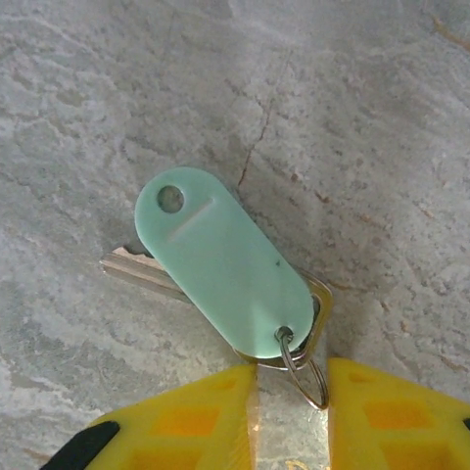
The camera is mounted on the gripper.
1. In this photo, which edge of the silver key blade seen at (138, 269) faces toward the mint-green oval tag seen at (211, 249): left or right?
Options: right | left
right
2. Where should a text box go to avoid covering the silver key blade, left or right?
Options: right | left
right
